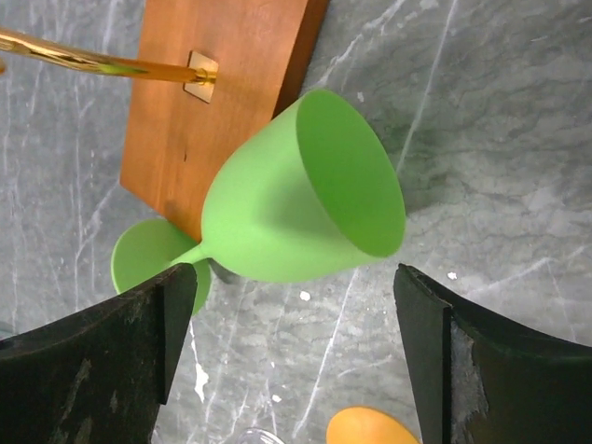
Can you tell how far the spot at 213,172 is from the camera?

Somewhere near 10.3 inches.

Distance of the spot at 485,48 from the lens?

7.1 inches, roughly.

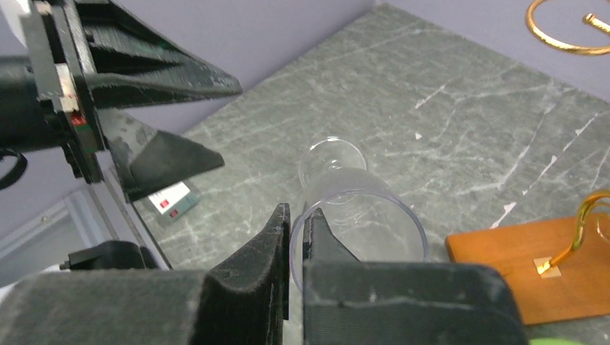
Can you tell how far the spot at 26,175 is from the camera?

Somewhere near 21.2 inches.

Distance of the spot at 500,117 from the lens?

22.0 inches, roughly.

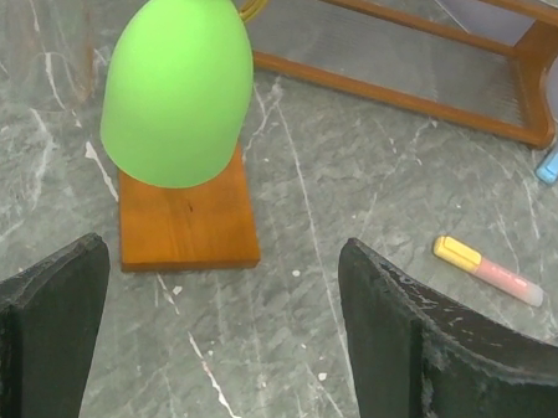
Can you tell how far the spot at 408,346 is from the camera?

Somewhere near 3.5 inches.

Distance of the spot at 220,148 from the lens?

11.7 inches, roughly.

